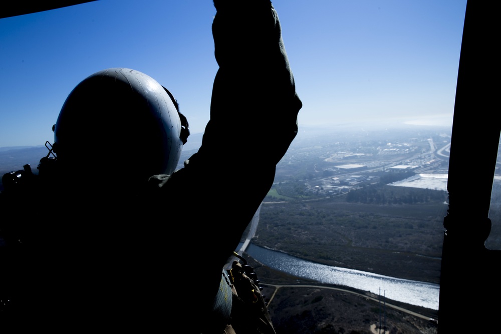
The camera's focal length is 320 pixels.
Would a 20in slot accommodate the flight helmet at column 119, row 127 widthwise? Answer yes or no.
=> yes
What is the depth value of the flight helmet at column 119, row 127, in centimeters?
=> around 59.5cm
